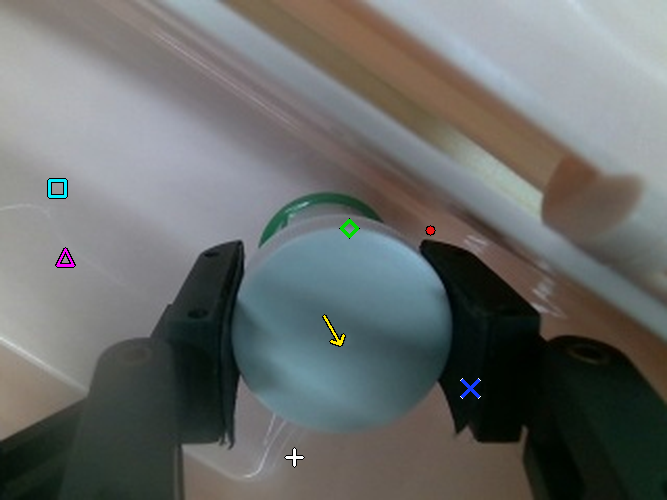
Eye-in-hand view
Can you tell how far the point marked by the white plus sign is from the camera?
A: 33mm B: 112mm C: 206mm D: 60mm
C
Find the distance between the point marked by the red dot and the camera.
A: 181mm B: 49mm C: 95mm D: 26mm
A
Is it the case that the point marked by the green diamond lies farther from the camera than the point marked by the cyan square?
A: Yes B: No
B
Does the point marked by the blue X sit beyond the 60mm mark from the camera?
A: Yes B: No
A
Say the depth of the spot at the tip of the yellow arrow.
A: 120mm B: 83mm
B
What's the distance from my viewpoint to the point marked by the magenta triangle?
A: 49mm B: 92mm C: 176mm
C
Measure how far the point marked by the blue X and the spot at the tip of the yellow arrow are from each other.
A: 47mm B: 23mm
B
